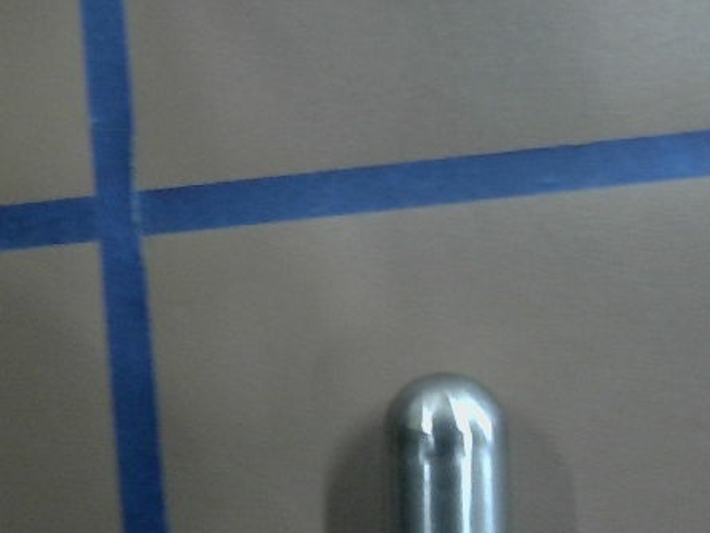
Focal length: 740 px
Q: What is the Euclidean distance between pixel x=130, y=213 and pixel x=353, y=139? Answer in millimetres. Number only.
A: 52
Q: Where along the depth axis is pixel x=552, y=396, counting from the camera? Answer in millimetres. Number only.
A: 164
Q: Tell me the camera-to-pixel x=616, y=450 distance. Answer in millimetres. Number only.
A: 163
